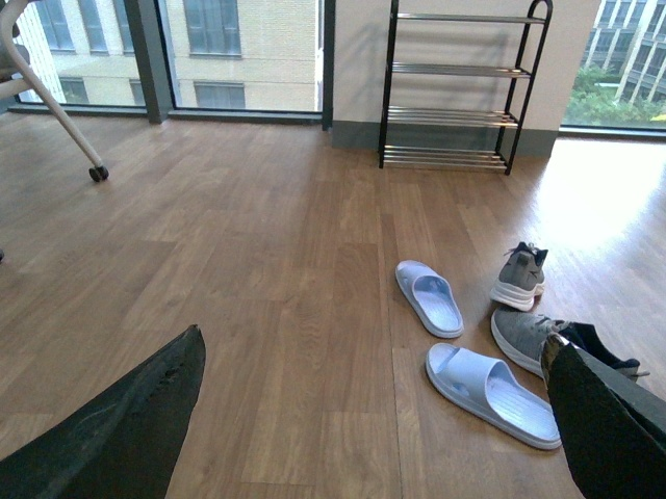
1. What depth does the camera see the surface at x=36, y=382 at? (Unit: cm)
71.1 cm
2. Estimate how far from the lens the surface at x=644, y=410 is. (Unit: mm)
73 mm
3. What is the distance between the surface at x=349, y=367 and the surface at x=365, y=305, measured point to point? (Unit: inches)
7.1 in
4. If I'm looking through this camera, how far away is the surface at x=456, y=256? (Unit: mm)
1067 mm
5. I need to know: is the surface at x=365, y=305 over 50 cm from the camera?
yes
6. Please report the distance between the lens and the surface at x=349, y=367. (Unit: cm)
75.5 cm
